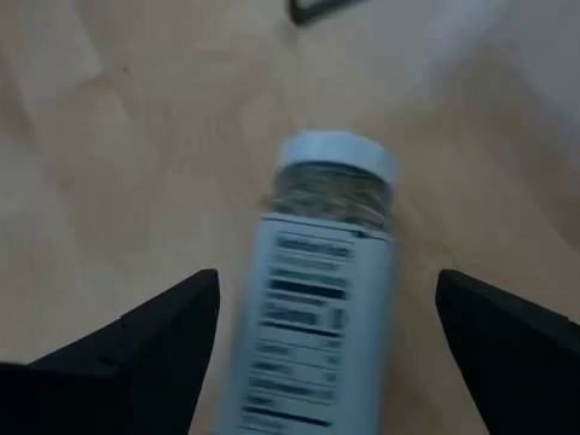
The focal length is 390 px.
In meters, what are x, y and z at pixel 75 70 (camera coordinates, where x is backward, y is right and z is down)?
(-0.196, -0.108, -0.074)

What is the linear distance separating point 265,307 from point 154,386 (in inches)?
1.50

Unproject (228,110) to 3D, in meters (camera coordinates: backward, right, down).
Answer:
(-0.182, -0.028, -0.050)

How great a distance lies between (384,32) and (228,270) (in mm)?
141

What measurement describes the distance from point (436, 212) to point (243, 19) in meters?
0.138

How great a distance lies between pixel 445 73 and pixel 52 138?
0.186m

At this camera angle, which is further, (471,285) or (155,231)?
(155,231)

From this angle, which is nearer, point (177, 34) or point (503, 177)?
point (503, 177)

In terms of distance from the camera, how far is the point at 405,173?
16.6 centimetres

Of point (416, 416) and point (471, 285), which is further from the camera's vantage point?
point (416, 416)

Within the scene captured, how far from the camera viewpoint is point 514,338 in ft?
0.242

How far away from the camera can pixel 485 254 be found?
15.1 centimetres

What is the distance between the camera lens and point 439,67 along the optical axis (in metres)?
0.187

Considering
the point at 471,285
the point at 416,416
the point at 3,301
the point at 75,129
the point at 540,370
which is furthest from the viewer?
the point at 75,129

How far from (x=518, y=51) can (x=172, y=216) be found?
0.591 feet

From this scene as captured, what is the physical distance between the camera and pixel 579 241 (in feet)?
0.497

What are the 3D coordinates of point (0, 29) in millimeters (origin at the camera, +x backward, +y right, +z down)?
(-209, -155, -101)

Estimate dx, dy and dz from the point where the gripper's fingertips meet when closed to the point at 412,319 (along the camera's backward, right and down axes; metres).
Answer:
(-0.034, 0.034, 0.018)

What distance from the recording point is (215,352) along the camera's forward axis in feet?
0.467

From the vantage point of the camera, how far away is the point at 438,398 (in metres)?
0.133

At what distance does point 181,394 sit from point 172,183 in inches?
4.20

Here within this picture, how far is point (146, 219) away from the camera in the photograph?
0.163 metres

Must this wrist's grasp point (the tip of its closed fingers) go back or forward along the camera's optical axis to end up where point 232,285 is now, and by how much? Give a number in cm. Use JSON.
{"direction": "forward", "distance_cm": 4.2}

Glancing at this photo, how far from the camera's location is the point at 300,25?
0.200m

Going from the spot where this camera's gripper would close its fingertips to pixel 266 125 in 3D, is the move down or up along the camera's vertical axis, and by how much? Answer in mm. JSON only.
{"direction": "up", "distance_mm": 61}

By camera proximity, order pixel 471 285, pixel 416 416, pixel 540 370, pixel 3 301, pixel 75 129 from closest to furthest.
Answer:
pixel 540 370 → pixel 471 285 → pixel 416 416 → pixel 3 301 → pixel 75 129

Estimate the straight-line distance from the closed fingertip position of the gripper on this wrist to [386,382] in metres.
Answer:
0.052
